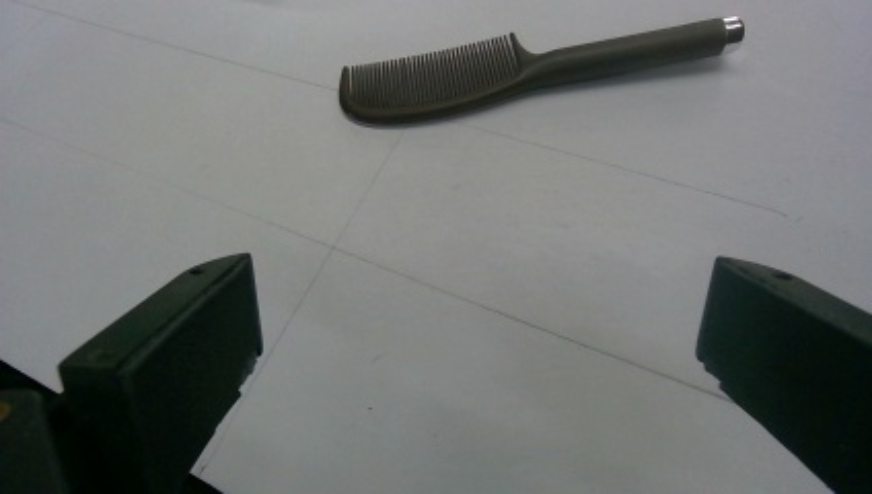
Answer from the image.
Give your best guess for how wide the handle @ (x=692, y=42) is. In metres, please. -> About 0.018 m
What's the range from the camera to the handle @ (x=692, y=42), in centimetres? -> About 23.3 cm
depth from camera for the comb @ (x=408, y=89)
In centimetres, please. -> About 25.7 cm
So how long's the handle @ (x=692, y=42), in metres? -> About 0.114 m
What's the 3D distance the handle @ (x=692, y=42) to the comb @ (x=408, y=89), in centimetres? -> About 15.3 cm
